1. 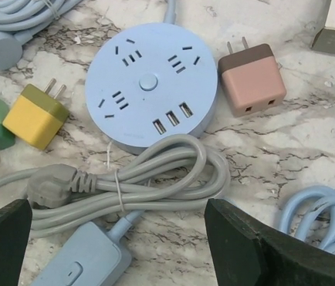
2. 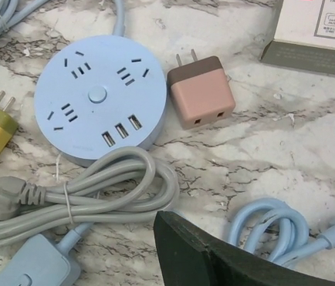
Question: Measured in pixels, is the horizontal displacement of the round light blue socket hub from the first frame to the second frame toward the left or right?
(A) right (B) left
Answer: B

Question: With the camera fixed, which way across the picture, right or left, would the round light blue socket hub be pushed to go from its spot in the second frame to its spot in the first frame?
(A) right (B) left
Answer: A

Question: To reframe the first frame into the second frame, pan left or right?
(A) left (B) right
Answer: B

